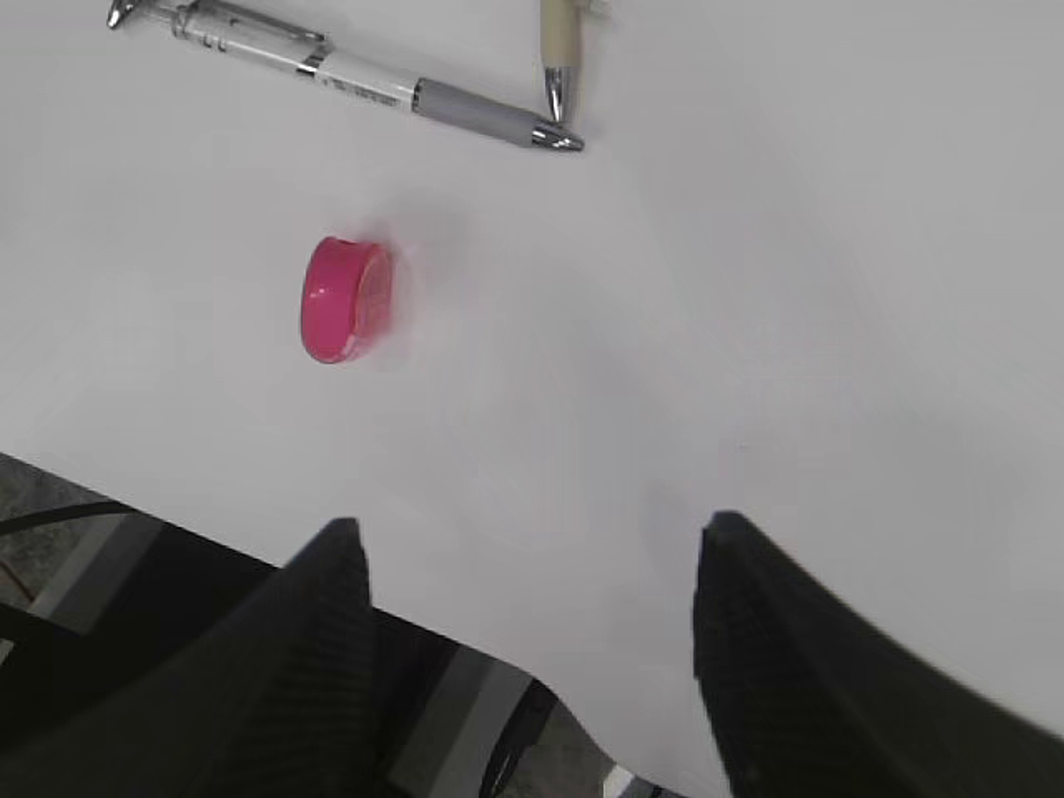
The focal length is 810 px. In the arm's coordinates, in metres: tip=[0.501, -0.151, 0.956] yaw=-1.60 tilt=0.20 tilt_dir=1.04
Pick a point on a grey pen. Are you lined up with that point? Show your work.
Grey pen: pixel (358, 75)
Where the gripper would land: (604, 283)
Offset right in the picture ≈ -0.081 m
Offset up in the picture ≈ 0.067 m
Picture right, in the arm's axes = (cos(yaw), sin(yaw)) = (cos(-1.60), sin(-1.60)) = (-0.029, -1.000)
Picture up, in the arm's axes = (-sin(yaw), cos(yaw)) = (1.000, -0.029)
Move = offset right × picture right + offset up × picture up = -0.081 × (-0.029, -1.000) + 0.067 × (1.000, -0.029) = (0.069, 0.079) m
Target = tip + move = (0.501, -0.151) + (0.069, 0.079) = (0.570, -0.072) m
Length of the move = √(0.069² + 0.079²) = 0.105 m
Lined up (within 0.02 m)? 0.105 ≥ 0.02, so no
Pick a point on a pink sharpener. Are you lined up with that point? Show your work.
Pink sharpener: pixel (344, 300)
Where the gripper would land: (604, 283)
Offset right in the picture ≈ -0.080 m
Offset up in the picture ≈ -0.001 m
Picture right, in the arm's axes = (cos(yaw), sin(yaw)) = (cos(-1.60), sin(-1.60)) = (-0.029, -1.000)
Picture up, in the arm's axes = (-sin(yaw), cos(yaw)) = (1.000, -0.029)
Move = offset right × picture right + offset up × picture up = -0.080 × (-0.029, -1.000) + (-0.001) × (1.000, -0.029) = (0.001, 0.080) m
Target = tip + move = (0.501, -0.151) + (0.001, 0.080) = (0.502, -0.071) m
Length of the move = √(0.001² + 0.080²) = 0.080 m
Lined up (within 0.02 m)? 0.080 ≥ 0.02, so no
